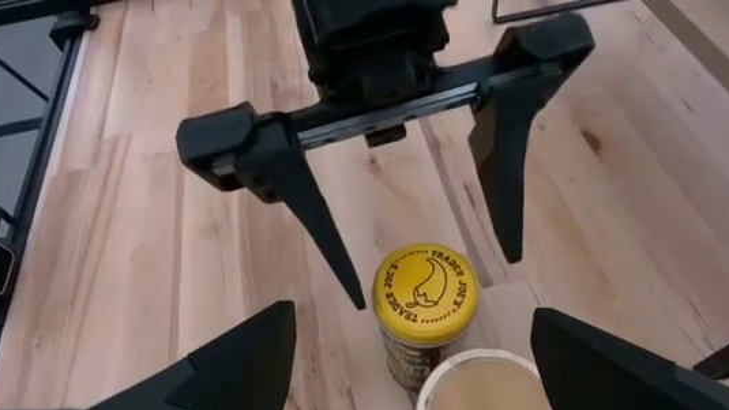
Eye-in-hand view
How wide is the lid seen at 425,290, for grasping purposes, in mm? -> 47 mm
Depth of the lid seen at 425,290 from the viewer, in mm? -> 199 mm
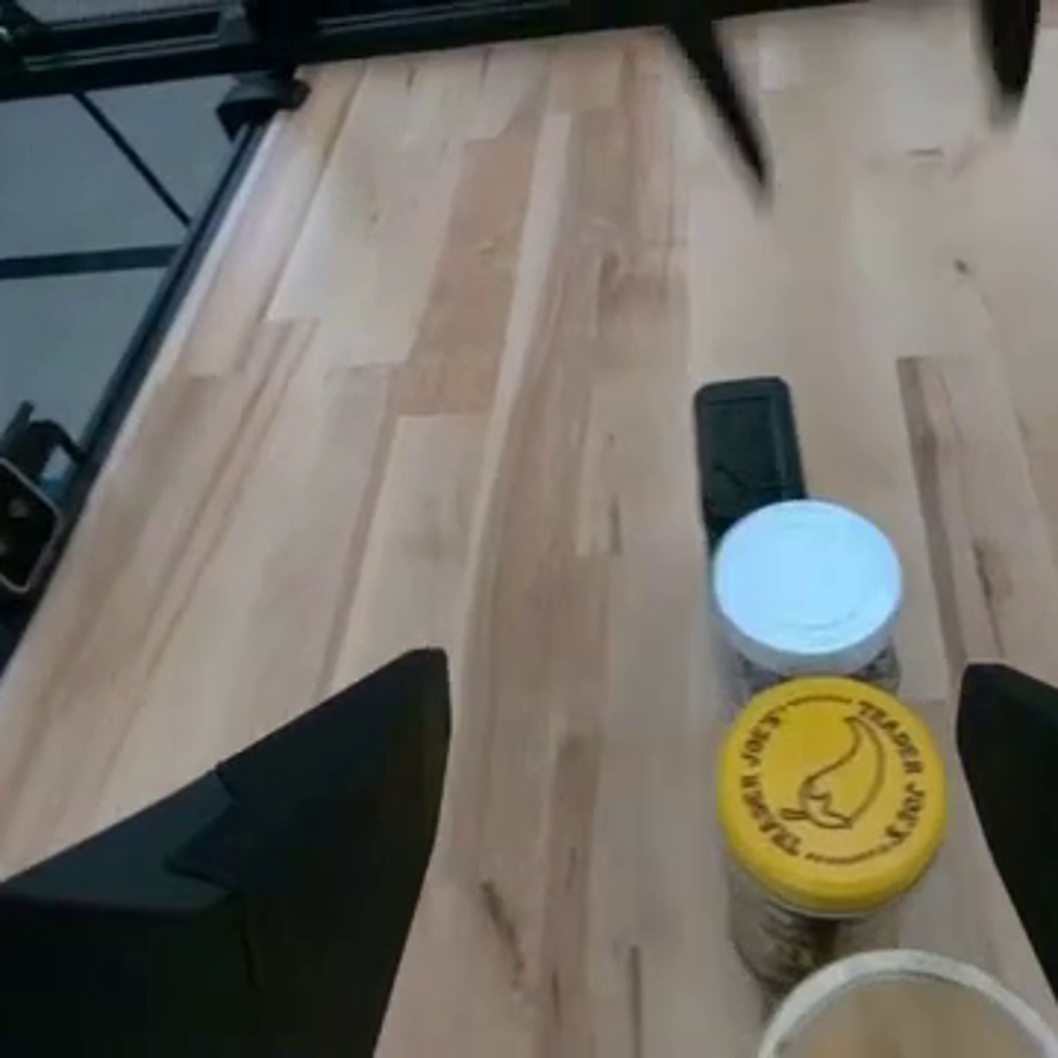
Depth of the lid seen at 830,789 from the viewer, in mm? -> 194 mm
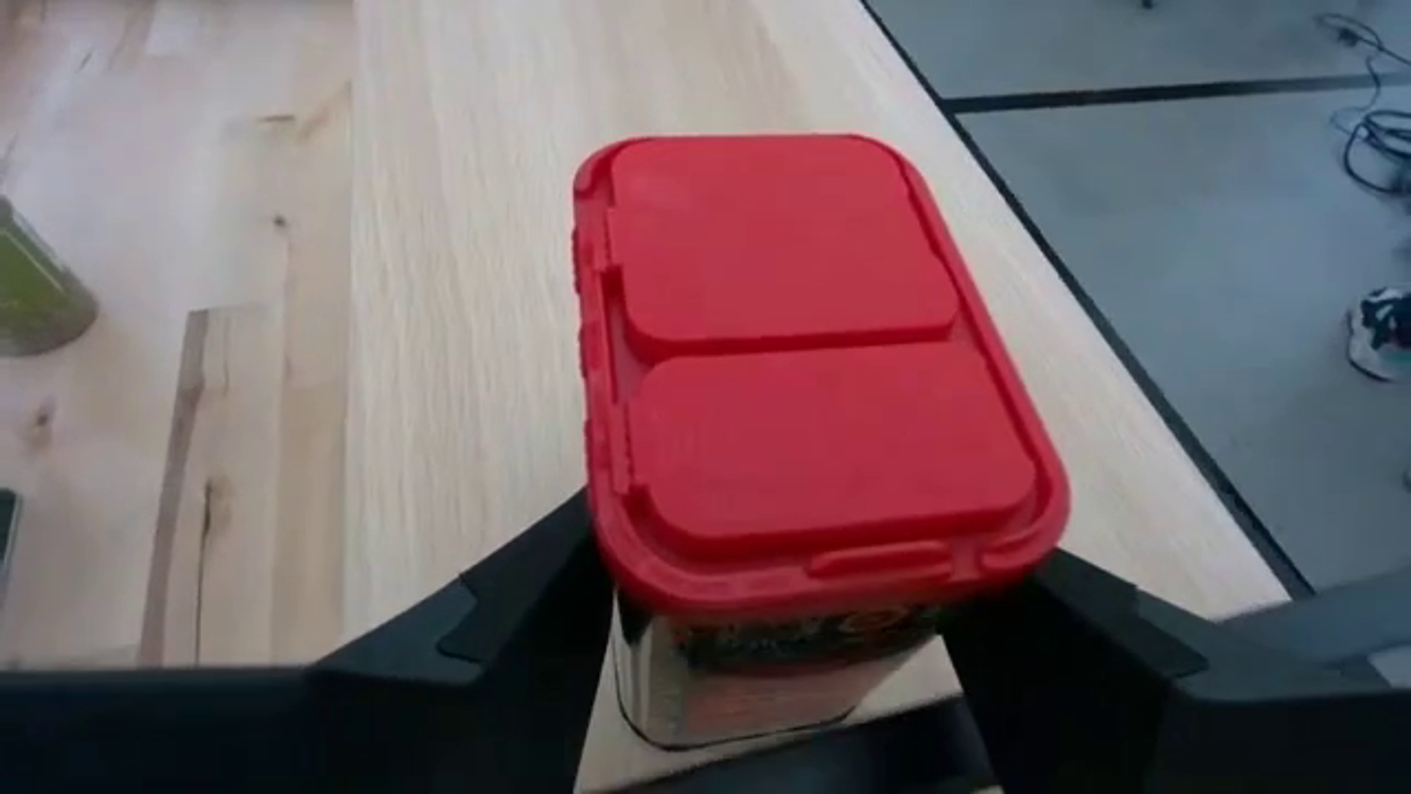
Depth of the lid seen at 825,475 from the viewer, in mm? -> 67 mm
